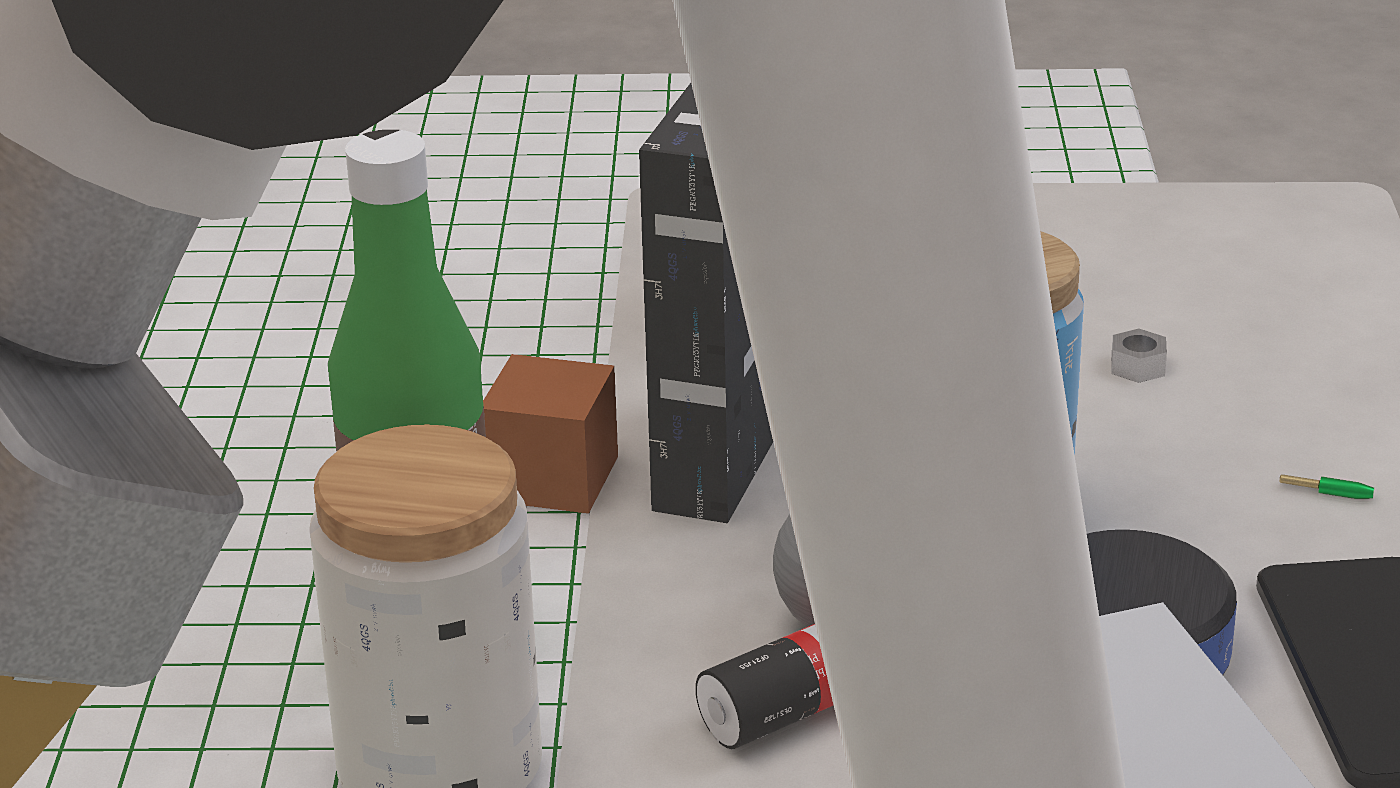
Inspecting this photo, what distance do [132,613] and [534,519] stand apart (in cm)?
66.7

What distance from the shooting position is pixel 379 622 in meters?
0.990

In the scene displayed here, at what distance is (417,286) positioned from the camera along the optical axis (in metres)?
1.043

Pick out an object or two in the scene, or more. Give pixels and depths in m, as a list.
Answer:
- jar [426, 612]: 0.986 m
- battery [764, 689]: 1.065 m

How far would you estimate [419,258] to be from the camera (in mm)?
1039

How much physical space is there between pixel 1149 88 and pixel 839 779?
208.6 centimetres

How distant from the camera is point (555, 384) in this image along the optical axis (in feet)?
4.026

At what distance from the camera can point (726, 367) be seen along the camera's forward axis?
1.175 metres

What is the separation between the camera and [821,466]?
2.116 feet

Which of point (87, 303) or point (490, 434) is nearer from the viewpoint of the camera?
point (87, 303)

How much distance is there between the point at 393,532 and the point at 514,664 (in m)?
0.081

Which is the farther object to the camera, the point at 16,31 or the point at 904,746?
the point at 904,746

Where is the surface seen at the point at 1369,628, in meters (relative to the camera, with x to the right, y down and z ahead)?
(0.277, 0.097, 1.125)

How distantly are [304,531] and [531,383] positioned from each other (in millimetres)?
121

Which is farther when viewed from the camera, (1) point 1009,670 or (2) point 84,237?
(1) point 1009,670

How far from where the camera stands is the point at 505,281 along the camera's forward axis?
141.7 cm

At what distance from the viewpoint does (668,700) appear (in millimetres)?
1106

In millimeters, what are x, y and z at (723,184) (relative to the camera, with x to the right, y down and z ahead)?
(5, -47, 616)
